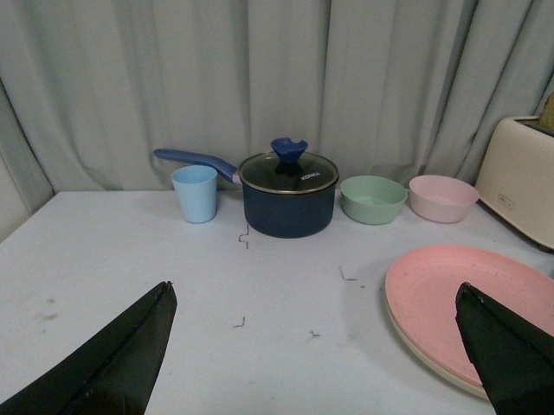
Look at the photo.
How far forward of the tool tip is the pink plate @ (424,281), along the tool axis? About 28.0 centimeters.
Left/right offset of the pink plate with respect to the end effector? Right: 19.3 centimeters.
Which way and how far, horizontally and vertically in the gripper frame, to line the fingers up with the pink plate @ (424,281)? Right: 19.3 centimeters, down: 24.6 centimeters.
